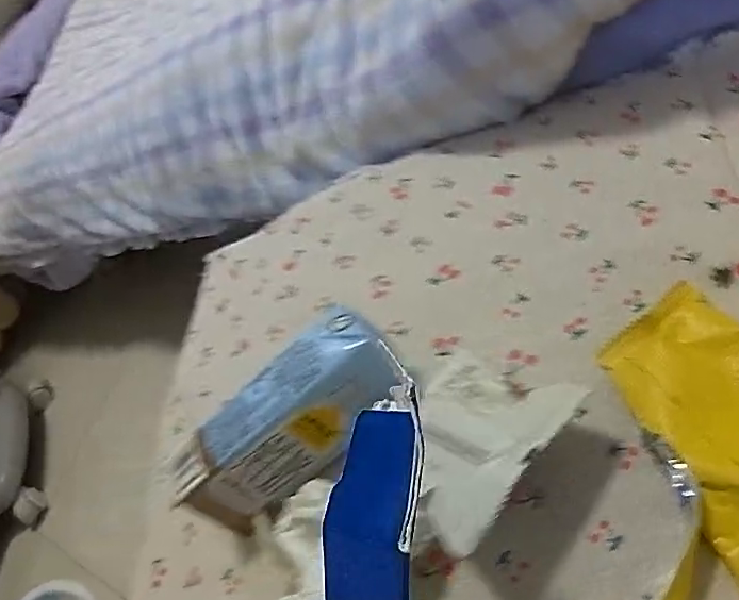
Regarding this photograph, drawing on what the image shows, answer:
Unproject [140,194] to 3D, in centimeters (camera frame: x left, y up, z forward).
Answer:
(26.0, 13.1, 72.4)

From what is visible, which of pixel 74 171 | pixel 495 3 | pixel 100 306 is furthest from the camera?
pixel 100 306

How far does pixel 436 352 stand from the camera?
32.3 centimetres

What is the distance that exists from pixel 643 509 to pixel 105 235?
79.5 cm

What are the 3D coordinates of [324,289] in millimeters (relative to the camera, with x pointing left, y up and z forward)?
(27, 6, 401)

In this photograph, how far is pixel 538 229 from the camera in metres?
0.335

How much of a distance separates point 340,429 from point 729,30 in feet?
1.027

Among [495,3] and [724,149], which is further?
[495,3]

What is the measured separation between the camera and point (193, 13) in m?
0.649

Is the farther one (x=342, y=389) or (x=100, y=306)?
(x=100, y=306)

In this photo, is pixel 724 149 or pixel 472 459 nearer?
pixel 472 459

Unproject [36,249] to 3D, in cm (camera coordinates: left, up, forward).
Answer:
(58.0, 11.6, 105.9)

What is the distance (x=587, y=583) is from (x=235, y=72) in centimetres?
49.8

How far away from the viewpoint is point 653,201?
11.93 inches

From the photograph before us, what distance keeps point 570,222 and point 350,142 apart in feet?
0.658

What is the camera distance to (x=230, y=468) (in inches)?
11.16

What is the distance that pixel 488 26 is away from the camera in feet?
1.093

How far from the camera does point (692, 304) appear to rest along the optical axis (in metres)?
0.246

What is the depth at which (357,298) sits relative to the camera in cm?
37.9

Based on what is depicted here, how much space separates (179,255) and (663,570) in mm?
1222

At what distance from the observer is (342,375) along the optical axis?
27.8 cm

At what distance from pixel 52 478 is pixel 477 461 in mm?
1119

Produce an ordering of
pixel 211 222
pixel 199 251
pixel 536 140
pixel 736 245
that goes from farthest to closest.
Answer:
pixel 199 251 > pixel 211 222 > pixel 536 140 > pixel 736 245
